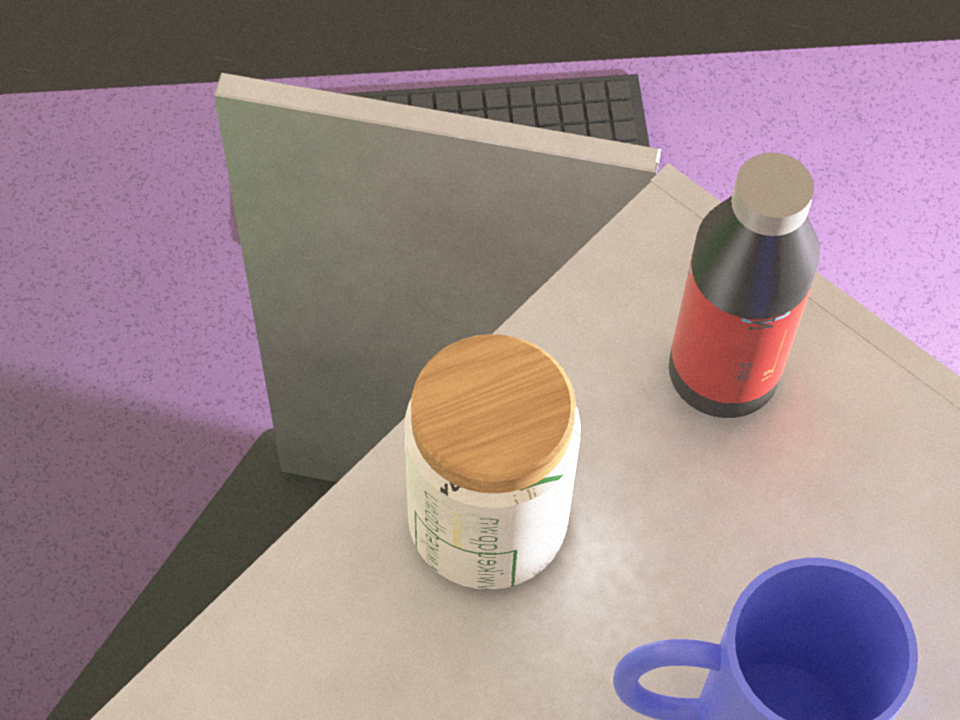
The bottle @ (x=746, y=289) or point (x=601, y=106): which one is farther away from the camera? point (x=601, y=106)
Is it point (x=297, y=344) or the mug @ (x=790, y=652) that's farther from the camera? point (x=297, y=344)
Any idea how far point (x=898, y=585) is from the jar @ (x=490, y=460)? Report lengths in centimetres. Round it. 21
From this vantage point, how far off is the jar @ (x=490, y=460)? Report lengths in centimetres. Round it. 71
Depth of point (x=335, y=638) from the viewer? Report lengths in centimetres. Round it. 79
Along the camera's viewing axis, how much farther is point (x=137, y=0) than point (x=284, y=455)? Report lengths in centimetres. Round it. 111
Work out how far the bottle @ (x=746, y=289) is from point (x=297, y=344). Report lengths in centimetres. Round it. 44
